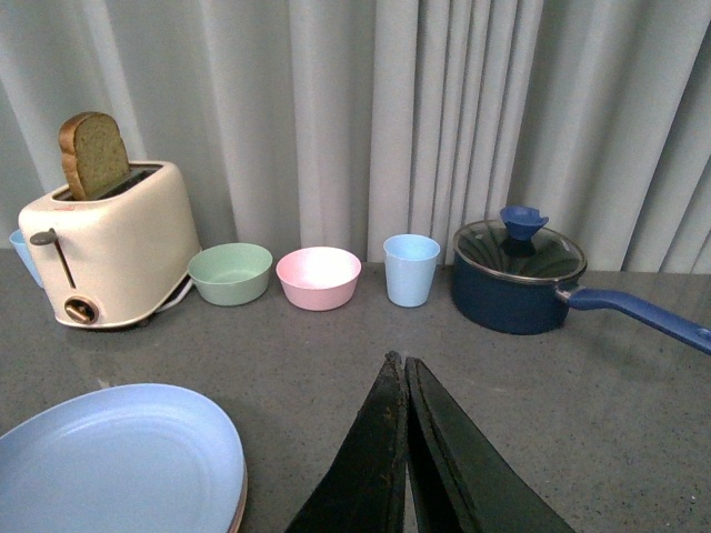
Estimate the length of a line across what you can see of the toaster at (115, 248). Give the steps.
Actual size ≈ 20.8 cm
Edge pixels: (40, 275), (193, 222)
Size in pixels = √((193 − 40)² + (275 − 222)²) = 162 px
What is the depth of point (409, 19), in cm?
51.0
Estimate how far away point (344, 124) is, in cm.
60.2
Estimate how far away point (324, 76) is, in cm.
55.7
